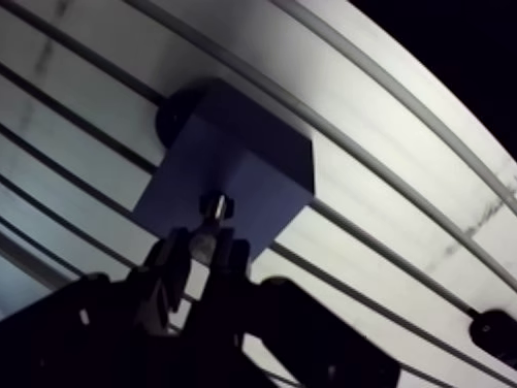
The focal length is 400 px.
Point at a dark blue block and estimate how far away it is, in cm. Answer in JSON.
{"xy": [238, 154], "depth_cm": 19.3}
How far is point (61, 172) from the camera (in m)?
0.290
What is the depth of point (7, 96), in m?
0.253
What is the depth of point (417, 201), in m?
0.287
